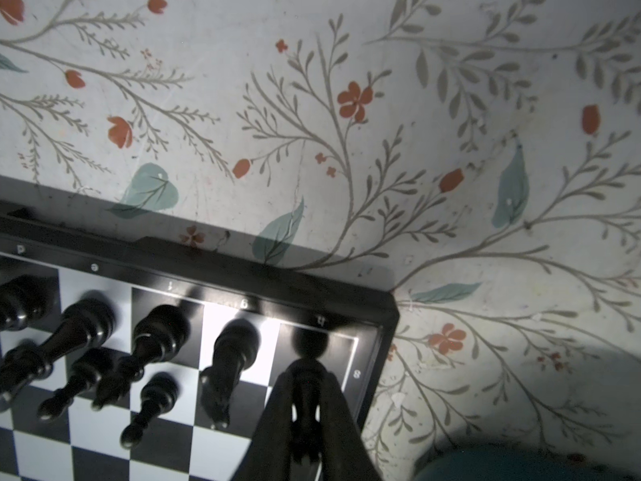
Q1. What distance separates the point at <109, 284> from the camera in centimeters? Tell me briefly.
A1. About 10.9 centimetres from the camera.

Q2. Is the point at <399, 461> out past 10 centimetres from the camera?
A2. Yes.

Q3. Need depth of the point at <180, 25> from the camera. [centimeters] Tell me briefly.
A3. 9.6 centimetres.

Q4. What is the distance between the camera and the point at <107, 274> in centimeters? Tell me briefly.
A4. Approximately 10.8 centimetres.

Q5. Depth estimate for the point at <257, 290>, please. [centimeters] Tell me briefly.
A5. About 10.7 centimetres from the camera.

